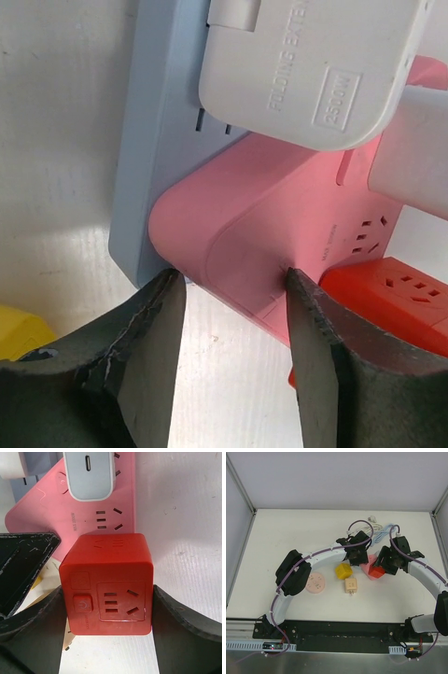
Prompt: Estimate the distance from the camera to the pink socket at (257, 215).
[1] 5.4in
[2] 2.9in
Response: [1]

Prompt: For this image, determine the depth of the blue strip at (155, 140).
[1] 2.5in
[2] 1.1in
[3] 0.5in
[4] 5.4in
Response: [4]

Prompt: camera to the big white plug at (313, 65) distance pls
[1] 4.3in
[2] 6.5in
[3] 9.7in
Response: [1]

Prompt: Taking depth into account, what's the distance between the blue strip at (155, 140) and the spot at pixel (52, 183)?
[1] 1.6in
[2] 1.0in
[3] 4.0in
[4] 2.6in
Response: [4]

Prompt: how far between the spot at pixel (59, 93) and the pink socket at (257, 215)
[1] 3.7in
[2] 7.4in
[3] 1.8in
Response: [1]

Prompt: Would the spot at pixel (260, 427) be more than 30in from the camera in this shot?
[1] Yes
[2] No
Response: [2]

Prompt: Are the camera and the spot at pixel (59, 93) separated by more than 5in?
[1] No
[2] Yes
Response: [2]

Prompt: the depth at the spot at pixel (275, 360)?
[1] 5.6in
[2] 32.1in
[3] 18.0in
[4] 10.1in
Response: [4]

